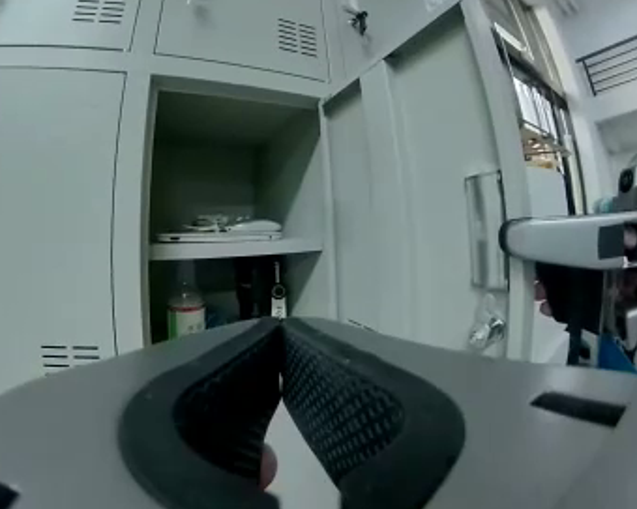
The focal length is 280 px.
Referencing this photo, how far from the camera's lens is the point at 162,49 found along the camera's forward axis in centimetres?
24.9

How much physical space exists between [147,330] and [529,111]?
3.993 meters

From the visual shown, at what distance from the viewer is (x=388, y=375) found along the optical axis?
78 millimetres

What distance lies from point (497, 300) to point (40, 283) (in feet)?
1.385

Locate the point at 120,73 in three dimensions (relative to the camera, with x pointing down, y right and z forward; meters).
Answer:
(-0.200, -0.227, 0.230)

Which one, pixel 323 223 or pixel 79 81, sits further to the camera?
pixel 323 223

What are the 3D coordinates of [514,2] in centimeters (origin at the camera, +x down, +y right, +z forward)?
(-403.4, 368.2, 326.3)

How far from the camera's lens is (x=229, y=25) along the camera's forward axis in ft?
0.945

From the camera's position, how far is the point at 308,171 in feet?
1.522

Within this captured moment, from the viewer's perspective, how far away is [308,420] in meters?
0.101

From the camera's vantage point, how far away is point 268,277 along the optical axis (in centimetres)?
53.9

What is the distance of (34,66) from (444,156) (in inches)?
17.95

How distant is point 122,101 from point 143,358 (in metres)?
0.305

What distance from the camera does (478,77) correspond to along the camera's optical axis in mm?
192

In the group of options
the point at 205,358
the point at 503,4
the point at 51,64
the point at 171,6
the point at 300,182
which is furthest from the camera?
the point at 503,4

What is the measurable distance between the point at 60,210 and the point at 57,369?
176 millimetres

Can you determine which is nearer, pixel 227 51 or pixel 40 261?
pixel 40 261

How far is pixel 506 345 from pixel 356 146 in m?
0.272

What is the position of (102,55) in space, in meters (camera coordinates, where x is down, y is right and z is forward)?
(-0.221, -0.250, 0.213)

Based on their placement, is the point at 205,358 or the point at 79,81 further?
the point at 79,81

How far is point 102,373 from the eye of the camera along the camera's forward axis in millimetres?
66

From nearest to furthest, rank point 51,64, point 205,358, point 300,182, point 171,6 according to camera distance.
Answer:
point 205,358 < point 51,64 < point 171,6 < point 300,182

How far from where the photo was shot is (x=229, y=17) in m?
0.286
